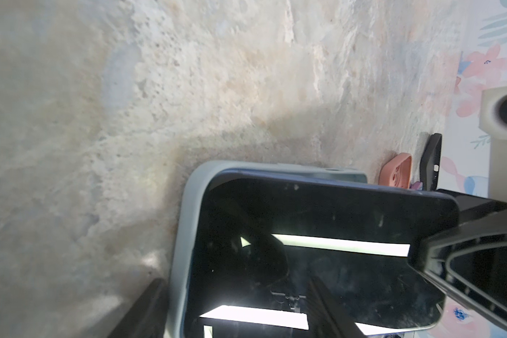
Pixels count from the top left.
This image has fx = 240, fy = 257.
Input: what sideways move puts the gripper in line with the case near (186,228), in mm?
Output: left 18 mm
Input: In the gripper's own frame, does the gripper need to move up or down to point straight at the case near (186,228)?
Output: up
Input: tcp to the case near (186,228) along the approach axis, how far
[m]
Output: about 0.009 m
